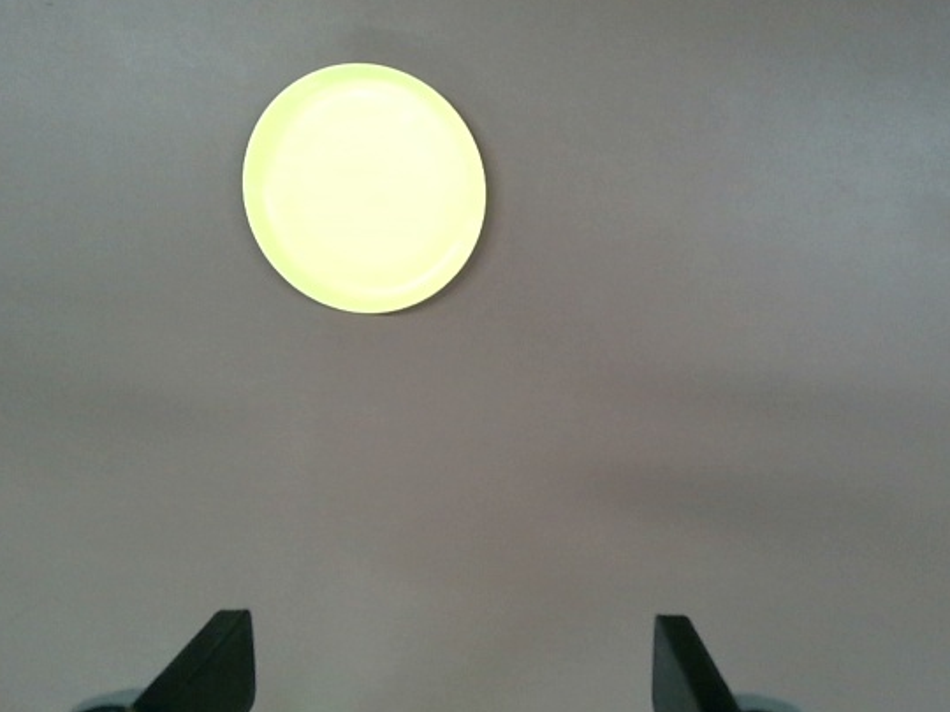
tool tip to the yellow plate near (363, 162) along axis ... 0.39 metres
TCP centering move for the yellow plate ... Left by 0.10 metres, up by 0.19 metres
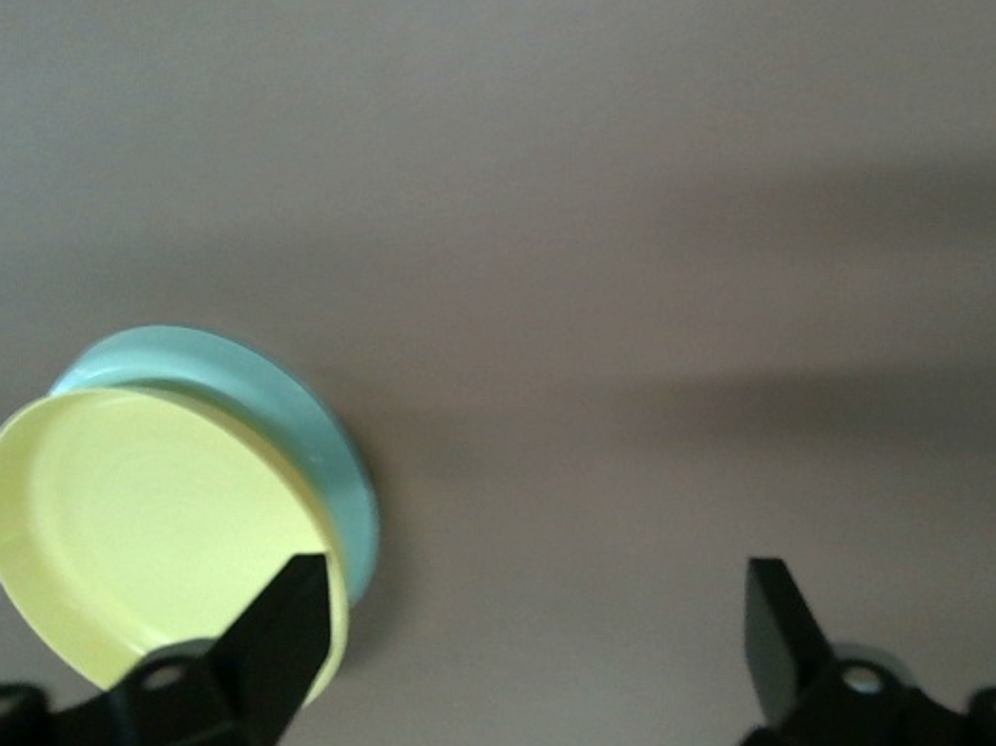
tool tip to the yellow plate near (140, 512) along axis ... 0.19 metres
